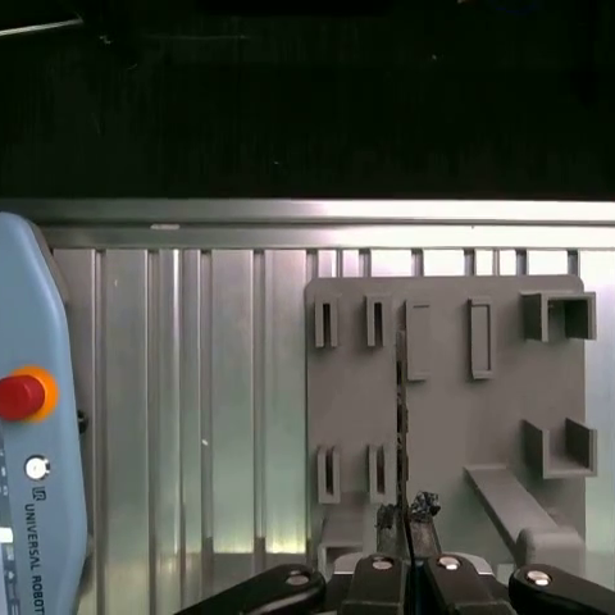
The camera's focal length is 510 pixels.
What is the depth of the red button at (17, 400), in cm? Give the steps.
Real size ≈ 2.9 cm
Endpoints: (17, 376), (17, 420)
Apparent size = 420 - 376 = 44 px
Distance = focal length × real size / apparent size = 510 × 2.9 / 44 = 33.6 cm
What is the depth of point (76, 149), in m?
1.136
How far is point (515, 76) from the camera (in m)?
1.156
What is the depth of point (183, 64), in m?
1.135
